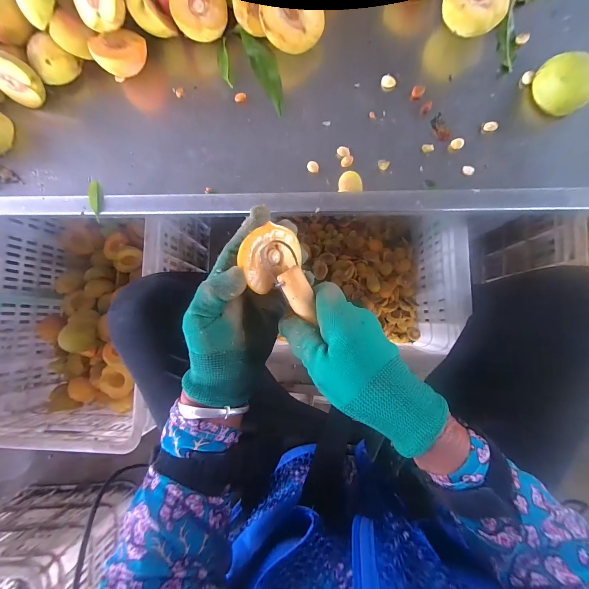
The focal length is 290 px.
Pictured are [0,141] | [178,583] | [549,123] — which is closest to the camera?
[178,583]

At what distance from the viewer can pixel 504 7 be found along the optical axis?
1.064 feet

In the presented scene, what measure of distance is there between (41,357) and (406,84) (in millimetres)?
868

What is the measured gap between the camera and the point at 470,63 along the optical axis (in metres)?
0.355

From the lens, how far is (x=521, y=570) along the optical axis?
0.613 feet

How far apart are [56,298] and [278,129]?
0.674 meters

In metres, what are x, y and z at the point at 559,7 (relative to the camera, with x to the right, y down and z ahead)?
(0.320, -0.346, 0.348)

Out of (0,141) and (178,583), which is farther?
(0,141)

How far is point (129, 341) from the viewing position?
0.308m

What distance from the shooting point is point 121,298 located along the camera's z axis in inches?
12.03

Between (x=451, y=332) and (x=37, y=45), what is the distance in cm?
71.0

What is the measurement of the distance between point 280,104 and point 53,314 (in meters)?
0.698

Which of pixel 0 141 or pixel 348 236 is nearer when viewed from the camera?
pixel 0 141

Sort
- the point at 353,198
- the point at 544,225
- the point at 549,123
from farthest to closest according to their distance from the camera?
1. the point at 544,225
2. the point at 549,123
3. the point at 353,198

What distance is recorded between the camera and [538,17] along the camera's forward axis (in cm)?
35.0

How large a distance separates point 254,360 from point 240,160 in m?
0.262

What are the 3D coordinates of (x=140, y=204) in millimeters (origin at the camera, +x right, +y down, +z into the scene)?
(-175, -102, 328)

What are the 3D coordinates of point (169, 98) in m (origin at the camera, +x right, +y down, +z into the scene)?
(-0.169, -0.264, 0.390)

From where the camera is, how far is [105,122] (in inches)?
15.62

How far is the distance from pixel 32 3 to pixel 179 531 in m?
0.597

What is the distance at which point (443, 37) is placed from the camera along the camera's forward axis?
1.192 feet

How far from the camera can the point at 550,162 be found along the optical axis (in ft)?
1.085

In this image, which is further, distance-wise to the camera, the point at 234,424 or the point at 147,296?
the point at 147,296
